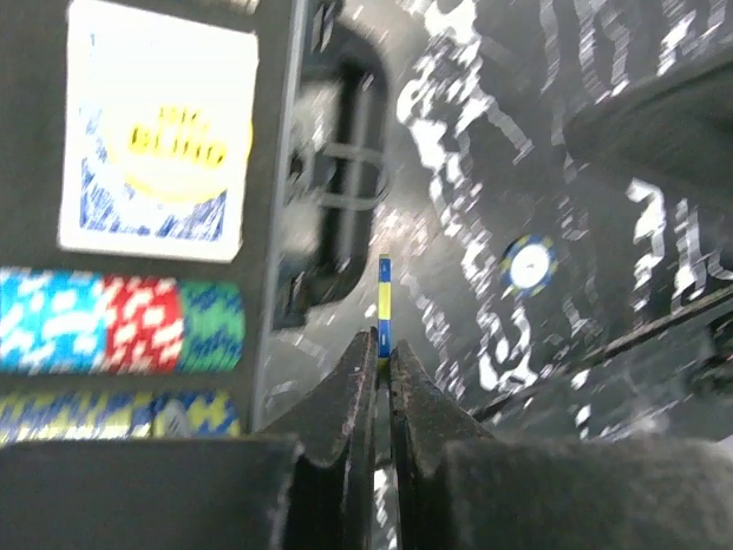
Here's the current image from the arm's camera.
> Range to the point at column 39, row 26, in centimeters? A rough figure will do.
19
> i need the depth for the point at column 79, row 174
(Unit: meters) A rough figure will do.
0.20
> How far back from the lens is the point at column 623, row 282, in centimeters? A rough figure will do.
36
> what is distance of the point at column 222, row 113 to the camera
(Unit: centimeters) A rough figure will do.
19
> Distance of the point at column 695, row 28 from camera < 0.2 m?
no
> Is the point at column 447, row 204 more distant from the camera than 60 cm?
no
